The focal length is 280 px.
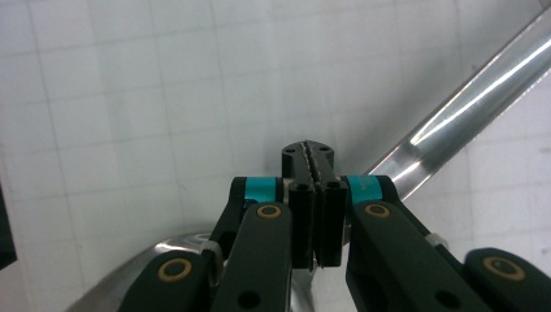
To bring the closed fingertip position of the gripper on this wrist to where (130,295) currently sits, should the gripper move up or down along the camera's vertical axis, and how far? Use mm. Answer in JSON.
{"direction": "down", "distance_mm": 17}

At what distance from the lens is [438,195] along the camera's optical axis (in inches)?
4.57

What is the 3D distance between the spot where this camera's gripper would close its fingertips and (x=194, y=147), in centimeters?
4.3

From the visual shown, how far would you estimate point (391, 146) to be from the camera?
0.364 ft

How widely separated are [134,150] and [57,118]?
1.33 inches

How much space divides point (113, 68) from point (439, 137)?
12.7cm

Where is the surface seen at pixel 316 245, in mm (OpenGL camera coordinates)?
(11, -23, -74)

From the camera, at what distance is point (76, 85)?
0.371 ft

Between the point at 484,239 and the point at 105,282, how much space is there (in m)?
0.16

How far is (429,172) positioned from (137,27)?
0.12m

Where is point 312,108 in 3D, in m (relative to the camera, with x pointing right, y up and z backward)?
(0.015, 0.019, -0.113)

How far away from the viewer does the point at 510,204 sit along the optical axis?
11.6cm

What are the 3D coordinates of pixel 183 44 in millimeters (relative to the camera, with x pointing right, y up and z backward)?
(-36, 44, -111)

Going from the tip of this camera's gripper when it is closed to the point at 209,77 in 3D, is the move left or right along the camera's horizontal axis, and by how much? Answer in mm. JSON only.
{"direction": "left", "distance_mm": 35}

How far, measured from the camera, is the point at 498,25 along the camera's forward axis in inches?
4.30

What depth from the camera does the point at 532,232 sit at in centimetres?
11.7

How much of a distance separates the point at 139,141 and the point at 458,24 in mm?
135

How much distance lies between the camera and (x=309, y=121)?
11.4 centimetres

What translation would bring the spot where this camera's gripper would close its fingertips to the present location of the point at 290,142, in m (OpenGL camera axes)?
(-0.003, 0.012, -0.002)

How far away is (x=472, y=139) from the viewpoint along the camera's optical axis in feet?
0.37

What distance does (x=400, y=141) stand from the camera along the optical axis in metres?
0.11

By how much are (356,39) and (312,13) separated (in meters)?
0.02
